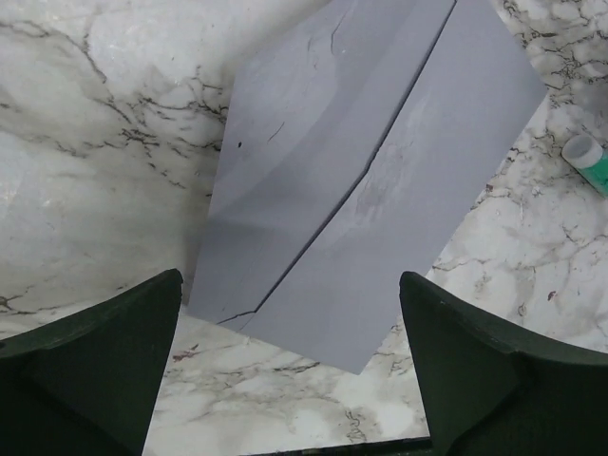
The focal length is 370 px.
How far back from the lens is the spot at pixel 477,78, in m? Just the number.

0.211

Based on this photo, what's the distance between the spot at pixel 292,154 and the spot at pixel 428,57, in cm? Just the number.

9.0

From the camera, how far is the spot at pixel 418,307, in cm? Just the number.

12.5

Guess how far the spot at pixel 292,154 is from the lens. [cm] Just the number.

18.4

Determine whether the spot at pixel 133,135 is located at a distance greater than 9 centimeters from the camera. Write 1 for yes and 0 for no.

1

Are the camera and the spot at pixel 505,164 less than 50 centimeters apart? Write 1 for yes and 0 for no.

1

